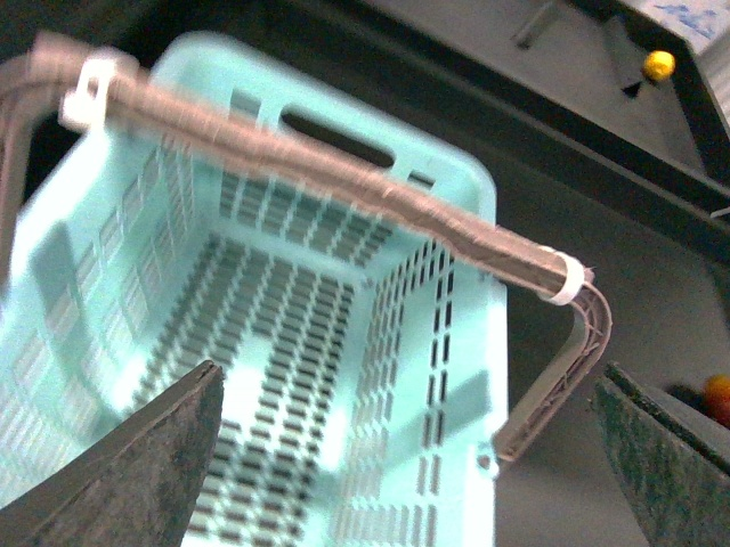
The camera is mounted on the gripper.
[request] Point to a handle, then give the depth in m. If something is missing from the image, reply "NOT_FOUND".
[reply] column 343, row 171, 0.210 m
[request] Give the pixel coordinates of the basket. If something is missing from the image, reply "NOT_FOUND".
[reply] column 456, row 343
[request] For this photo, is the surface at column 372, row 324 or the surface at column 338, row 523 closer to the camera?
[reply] The surface at column 338, row 523
